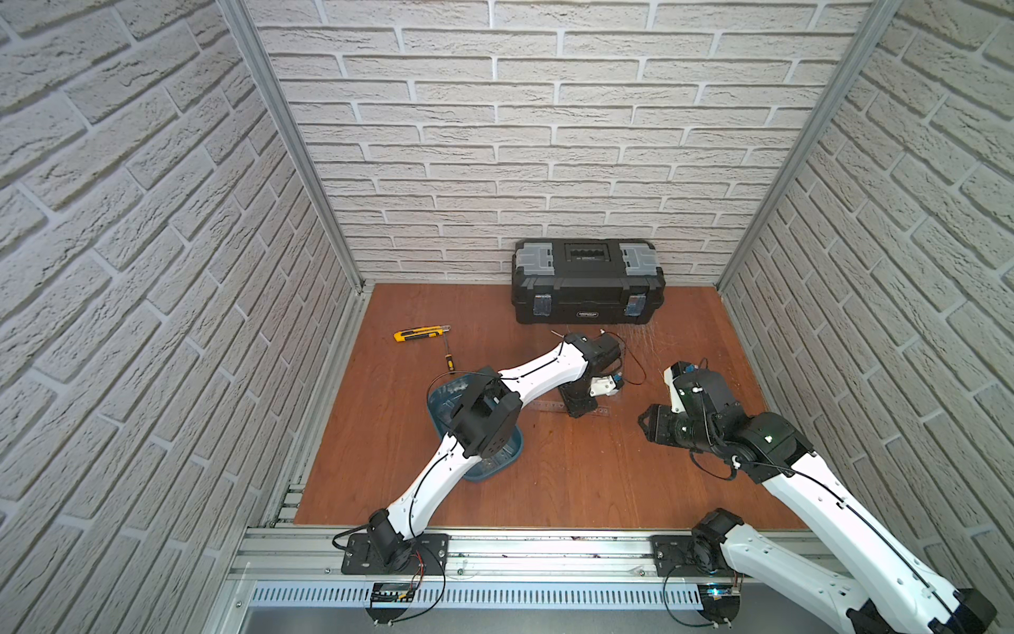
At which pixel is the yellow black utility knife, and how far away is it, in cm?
(424, 331), 110.7 cm
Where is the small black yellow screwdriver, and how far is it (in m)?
(451, 364), 1.022 m
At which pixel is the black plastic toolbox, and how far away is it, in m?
(582, 280), 0.995 m
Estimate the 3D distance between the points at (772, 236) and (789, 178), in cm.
15.3
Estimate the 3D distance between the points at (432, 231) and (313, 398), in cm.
56.7
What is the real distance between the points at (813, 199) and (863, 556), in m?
0.784
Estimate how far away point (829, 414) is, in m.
0.835
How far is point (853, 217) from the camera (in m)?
0.778
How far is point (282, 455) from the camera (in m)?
0.895
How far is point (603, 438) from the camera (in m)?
0.914
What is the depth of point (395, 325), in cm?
112.8
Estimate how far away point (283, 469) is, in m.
0.904
